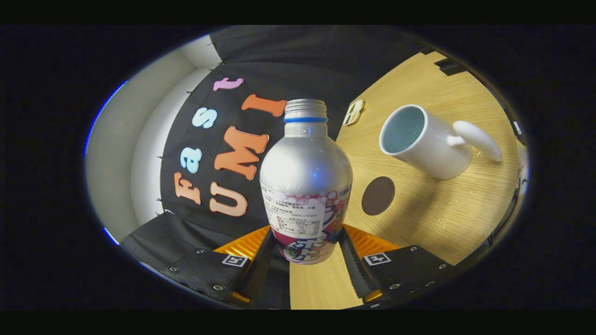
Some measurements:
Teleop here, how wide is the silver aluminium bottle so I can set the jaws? 58 millimetres
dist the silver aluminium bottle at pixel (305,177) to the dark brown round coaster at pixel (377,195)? 182 millimetres
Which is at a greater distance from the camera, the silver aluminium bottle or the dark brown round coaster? the dark brown round coaster
